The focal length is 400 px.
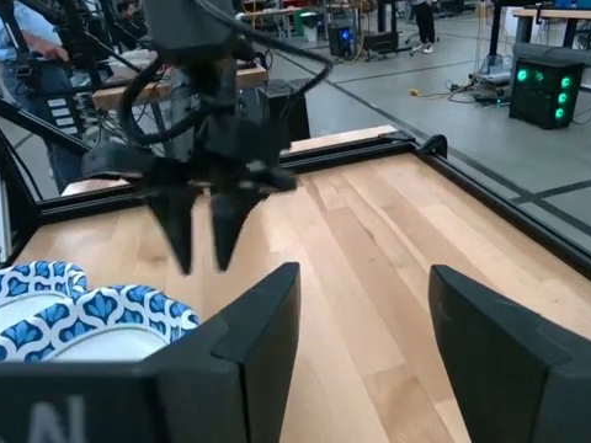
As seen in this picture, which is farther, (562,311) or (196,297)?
(196,297)

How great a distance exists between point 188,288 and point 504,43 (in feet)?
17.20

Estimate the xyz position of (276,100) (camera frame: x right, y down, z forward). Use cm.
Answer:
(-12.0, -80.5, 265.1)

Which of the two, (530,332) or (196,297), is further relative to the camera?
(196,297)

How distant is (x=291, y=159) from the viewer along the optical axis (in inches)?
33.01

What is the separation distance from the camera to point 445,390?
0.35 meters

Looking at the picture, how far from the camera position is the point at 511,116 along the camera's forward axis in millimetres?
3522

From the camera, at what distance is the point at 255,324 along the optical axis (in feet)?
0.24

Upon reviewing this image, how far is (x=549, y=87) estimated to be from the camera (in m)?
3.06

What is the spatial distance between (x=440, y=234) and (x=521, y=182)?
228.6 centimetres

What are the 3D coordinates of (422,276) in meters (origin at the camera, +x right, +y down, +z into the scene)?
(0.160, 0.068, 0.488)

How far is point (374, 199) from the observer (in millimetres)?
672

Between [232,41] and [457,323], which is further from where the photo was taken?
[232,41]

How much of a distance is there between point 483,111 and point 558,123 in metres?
0.73

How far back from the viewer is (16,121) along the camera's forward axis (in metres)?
0.67

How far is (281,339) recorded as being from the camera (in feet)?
0.29

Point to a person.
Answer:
[5, 41]

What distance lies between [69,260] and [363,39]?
6.16m
